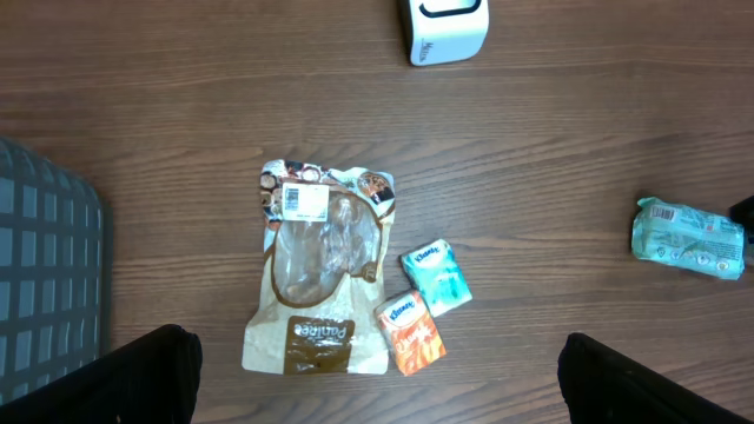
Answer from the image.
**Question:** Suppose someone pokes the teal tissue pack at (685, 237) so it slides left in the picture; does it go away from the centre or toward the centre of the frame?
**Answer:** Toward the centre

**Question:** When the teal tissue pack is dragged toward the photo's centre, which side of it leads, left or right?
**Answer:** Left

